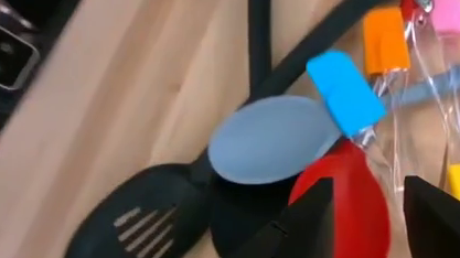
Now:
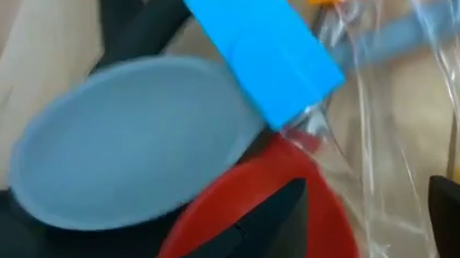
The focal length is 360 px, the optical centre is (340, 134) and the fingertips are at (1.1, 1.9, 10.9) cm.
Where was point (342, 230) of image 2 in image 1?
[380, 198]
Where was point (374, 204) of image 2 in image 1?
[398, 184]
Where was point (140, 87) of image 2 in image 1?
[276, 111]
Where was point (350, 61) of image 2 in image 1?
[389, 104]
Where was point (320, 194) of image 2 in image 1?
[367, 175]
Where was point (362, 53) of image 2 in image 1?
[396, 101]
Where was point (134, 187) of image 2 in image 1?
[269, 164]
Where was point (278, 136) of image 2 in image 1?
[349, 141]
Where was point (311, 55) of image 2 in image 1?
[368, 100]
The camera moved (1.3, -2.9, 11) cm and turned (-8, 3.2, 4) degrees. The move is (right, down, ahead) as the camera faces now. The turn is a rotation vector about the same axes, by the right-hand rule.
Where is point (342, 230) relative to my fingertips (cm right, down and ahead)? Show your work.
In image 1: (380, 198)
Lens distortion: small
With the camera's turn undone = (380, 198) rotated by (8, -3.2, -4) degrees = (362, 145)
Parallax in y = 145 - 230 = -85 px
Pixels from centre = 145 - 134 = 11 px
Depth = (focal length * move down - pixels from centre * move ahead) / parallax = (360 * (-2.9) - 11 * 11) / (-85) = (-1044 - 121) / (-85) = -1165 / (-85) = 13.7 cm
Right of the camera = (x - centre x) * depth / focal length = (342 - 340) * 13.7 / 360 = 0.1 cm
Down from the camera = (y - centre y) * depth / focal length = (230 - 134) * 13.7 / 360 = 3.7 cm
Offset = (right, down, depth) - fingertips = (0.1, 3.7, 13.7) - (1.1, 1.9, 10.9) = (-1.0, 1.8, 2.8) cm
Between the fingers? no
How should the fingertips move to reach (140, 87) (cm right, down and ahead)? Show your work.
In image 1: (276, 111)
Lens distortion: small
With the camera's turn undone = (276, 111) rotated by (8, -3.2, -4) degrees = (250, 65)
Parallax in x = 250 - 140 = 110 px
Pixels from centre = 250 - 340 = -90 px
Depth = (focal length * move right - pixels from centre * move ahead) / parallax = (360 * 1.3 - (-90) * 11) / 110 = (468 - (-990)) / 110 = 1458 / 110 = 13.3 cm
Right of the camera = (x - centre x) * depth / focal length = (140 - 340) * 13.3 / 360 = -7.4 cm
Down from the camera = (y - centre y) * depth / focal length = (87 - 134) * 13.3 / 360 = -1.7 cm
Offset = (right, down, depth) - fingertips = (-7.4, -1.7, 13.3) - (1.1, 1.9, 10.9) = (-8.5, -3.6, 2.4) cm
Between the fingers? no
